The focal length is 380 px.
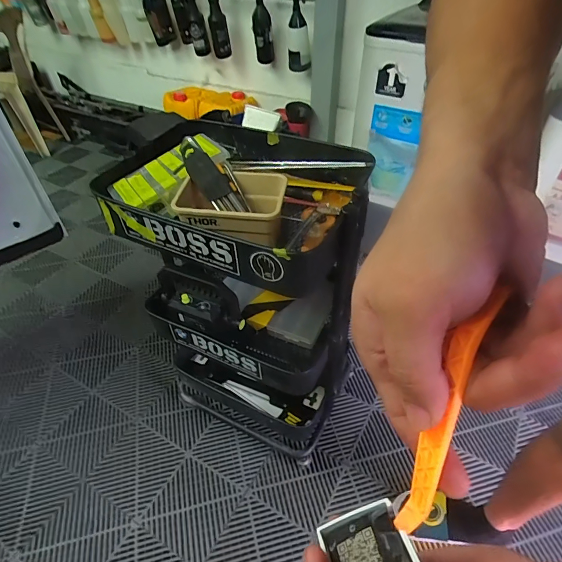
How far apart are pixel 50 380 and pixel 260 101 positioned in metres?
1.400

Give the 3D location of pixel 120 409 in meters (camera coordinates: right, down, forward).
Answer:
(-0.476, 0.384, 1.115)

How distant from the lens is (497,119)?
17.3 cm

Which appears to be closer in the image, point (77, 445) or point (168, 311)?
point (168, 311)

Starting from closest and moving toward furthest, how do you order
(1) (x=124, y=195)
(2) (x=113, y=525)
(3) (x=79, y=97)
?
(1) (x=124, y=195) → (2) (x=113, y=525) → (3) (x=79, y=97)

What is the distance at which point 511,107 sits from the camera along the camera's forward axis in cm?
18.2

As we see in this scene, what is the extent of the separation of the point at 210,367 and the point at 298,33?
121.9 centimetres

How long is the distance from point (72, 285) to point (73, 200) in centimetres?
56.7

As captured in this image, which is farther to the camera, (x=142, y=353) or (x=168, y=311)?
(x=142, y=353)

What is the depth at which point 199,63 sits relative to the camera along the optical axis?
1726 mm

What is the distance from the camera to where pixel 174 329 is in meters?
0.805

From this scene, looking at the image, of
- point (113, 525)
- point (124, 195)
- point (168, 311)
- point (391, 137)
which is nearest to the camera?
point (124, 195)

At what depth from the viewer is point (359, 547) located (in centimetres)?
18.6

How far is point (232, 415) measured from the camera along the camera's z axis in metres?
0.995

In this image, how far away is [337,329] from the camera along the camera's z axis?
729 millimetres

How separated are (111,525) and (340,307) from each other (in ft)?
2.566

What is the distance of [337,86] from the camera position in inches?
61.28

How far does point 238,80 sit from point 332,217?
1.339m

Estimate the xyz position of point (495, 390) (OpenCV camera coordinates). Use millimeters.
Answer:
(86, 44, 150)

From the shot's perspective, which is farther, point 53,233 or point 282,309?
point 53,233

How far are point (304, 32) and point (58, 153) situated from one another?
1.858 metres

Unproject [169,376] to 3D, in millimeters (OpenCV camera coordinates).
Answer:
(-350, 302, 1180)

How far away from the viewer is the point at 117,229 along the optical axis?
62.7 cm
